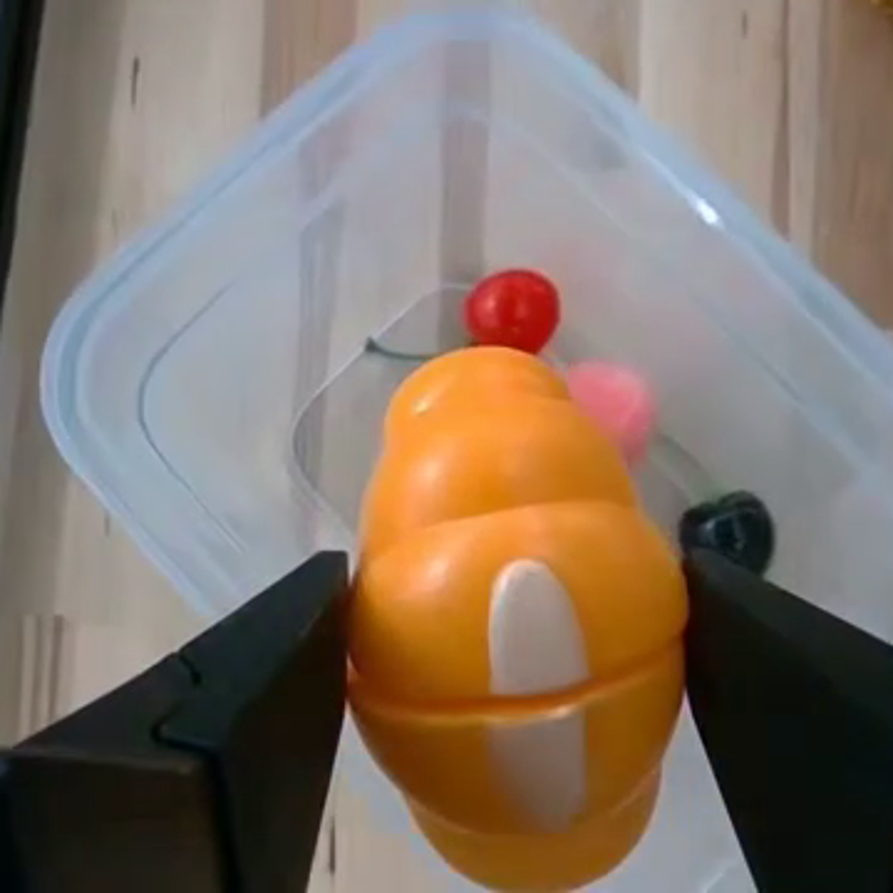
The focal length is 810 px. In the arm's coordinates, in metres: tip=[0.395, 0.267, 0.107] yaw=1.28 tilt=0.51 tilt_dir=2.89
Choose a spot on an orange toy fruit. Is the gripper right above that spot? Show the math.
Orange toy fruit: pixel (517, 611)
Going straight down, the gripper lands at: (528, 593)
Offset right in the image ≈ -0.003 m
Offset up in the image ≈ -0.002 m
Image right, in the arm's axes = (cos(yaw), sin(yaw)) = (cos(1.28), sin(1.28)) = (0.287, 0.958)
Image up, in the arm's axes = (-sin(yaw), cos(yaw)) = (-0.958, 0.287)
Move = offset right * image right + offset up * image up = -0.003 * (0.287, 0.958) + (-0.002) * (-0.958, 0.287) = (0.001, -0.003) m
Goal = tip + move = (0.395, 0.267) + (0.001, -0.003) = (0.396, 0.264) m
Length of the move = sqrt(0.001^2 + (-0.003)^2) = 0.003 m
Lined up (within 0.02 m)? 0.003 < 0.02, so yes
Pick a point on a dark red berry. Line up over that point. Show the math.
Dark red berry: pixel (728, 524)
Going straight down, the gripper lands at: (528, 593)
Offset right in the image ≈ 0.059 m
Offset up in the image ≈ 0.016 m
Image right, in the arm's axes = (cos(yaw), sin(yaw)) = (cos(1.28), sin(1.28)) = (0.287, 0.958)
Image up, in the arm's axes = (-sin(yaw), cos(yaw)) = (-0.958, 0.287)
Move = offset right * image right + offset up * image up = 0.059 * (0.287, 0.958) + 0.016 * (-0.958, 0.287) = (0.002, 0.061) m
Goal = tip + move = (0.395, 0.267) + (0.002, 0.061) = (0.397, 0.328) m
Length of the move = sqrt(0.002^2 + 0.061^2) = 0.061 m
Lined up to begin with (within 0.02 m)? 0.061 >= 0.02, so no
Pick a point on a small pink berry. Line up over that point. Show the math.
Small pink berry: pixel (611, 393)
Going straight down, the gripper lands at: (528, 593)
Offset right in the image ≈ 0.027 m
Offset up in the image ≈ 0.048 m
Image right, in the arm's axes = (cos(yaw), sin(yaw)) = (cos(1.28), sin(1.28)) = (0.287, 0.958)
Image up, in the arm's axes = (-sin(yaw), cos(yaw)) = (-0.958, 0.287)
Move = offset right * image right + offset up * image up = 0.027 * (0.287, 0.958) + 0.048 * (-0.958, 0.287) = (-0.038, 0.040) m
Goal = tip + move = (0.395, 0.267) + (-0.038, 0.040) = (0.357, 0.307) m
Length of the move = sqrt((-0.038)^2 + 0.040^2) = 0.055 m
Lined up to begin with (within 0.02 m)? 0.055 >= 0.02, so no
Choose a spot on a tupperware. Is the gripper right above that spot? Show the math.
Tupperware: pixel (462, 159)
Going straight down, the gripper lands at: (528, 593)
Offset right in the image ≈ -0.010 m
Offset up in the image ≈ 0.127 m
Image right, in the arm's axes = (cos(yaw), sin(yaw)) = (cos(1.28), sin(1.28)) = (0.287, 0.958)
Image up, in the arm's axes = (-sin(yaw), cos(yaw)) = (-0.958, 0.287)
Move = offset right * image right + offset up * image up = -0.010 * (0.287, 0.958) + 0.127 * (-0.958, 0.287) = (-0.125, 0.027) m
Goal = tip + move = (0.395, 0.267) + (-0.125, 0.027) = (0.270, 0.294) m
Length of the move = sqrt((-0.125)^2 + 0.027^2) = 0.128 m
Lined up (within 0.02 m)? 0.128 >= 0.02, so no
